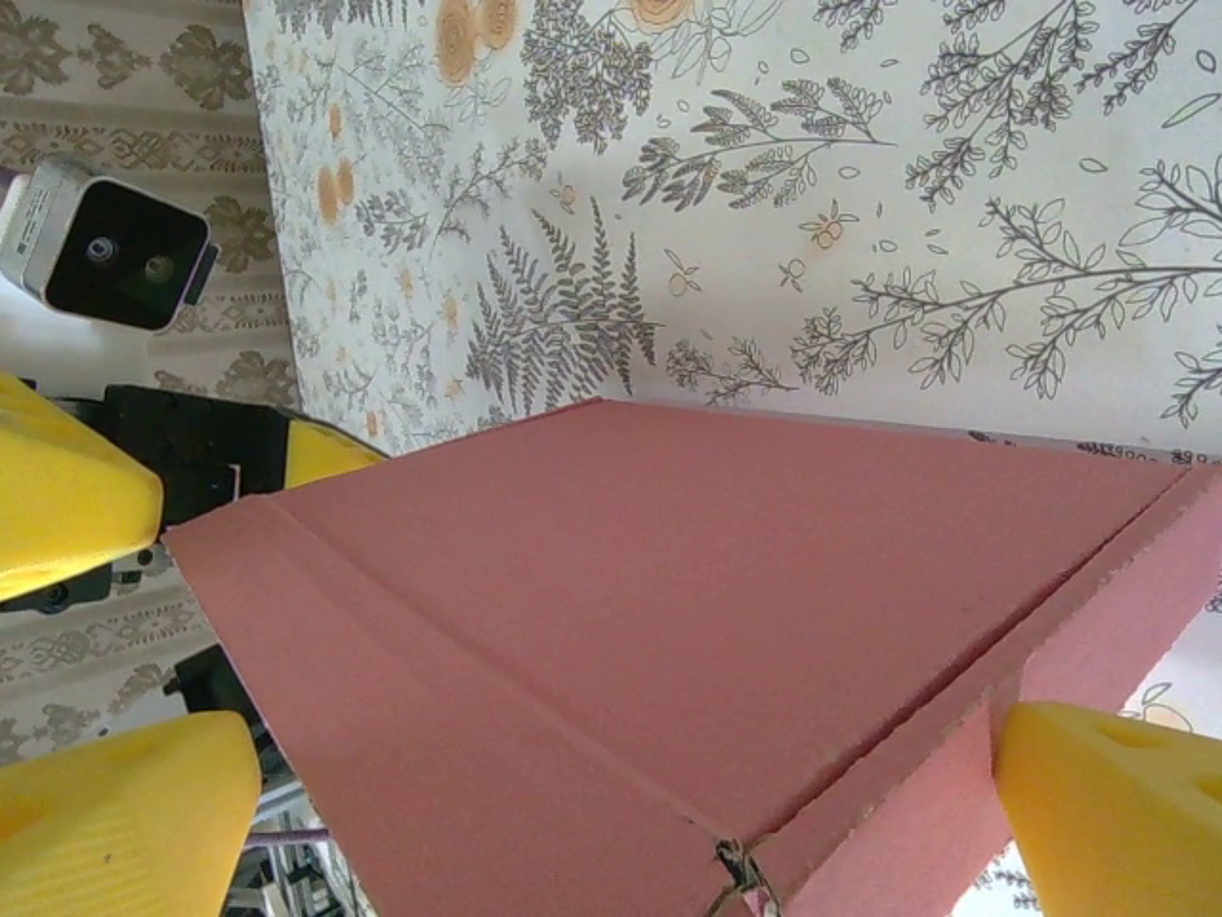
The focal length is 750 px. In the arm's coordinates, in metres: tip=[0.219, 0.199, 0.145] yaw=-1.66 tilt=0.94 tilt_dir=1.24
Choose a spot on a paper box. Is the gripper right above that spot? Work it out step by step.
Paper box: pixel (575, 648)
Going straight down, the gripper lands at: (626, 742)
Error right in the image ≈ -0.016 m
Error up in the image ≈ 0.006 m
Image right, in the arm's axes = (cos(yaw), sin(yaw)) = (cos(-1.66), sin(-1.66)) = (-0.089, -0.996)
Image up, in the arm's axes = (-sin(yaw), cos(yaw)) = (0.996, -0.089)
Move = error right × image right + error up × image up = -0.016 × (-0.089, -0.996) + 0.006 × (0.996, -0.089) = (0.007, 0.015) m
Target = tip + move = (0.219, 0.199) + (0.007, 0.015) = (0.226, 0.214) m
Distance to move = √(0.007² + 0.015²) = 0.017 m
Lined up (within 0.02 m)? 0.017 < 0.02, so yes
